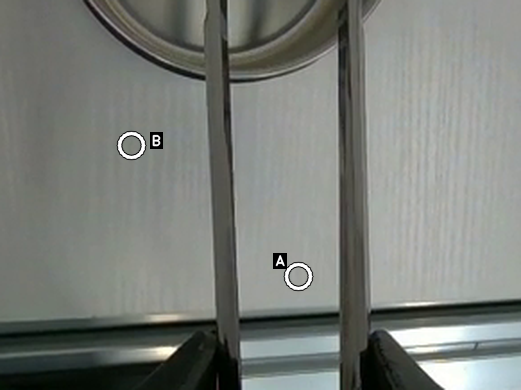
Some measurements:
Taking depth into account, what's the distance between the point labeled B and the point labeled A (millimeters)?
95mm.
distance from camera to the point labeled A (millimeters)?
323mm.
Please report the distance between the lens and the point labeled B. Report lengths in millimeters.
302mm.
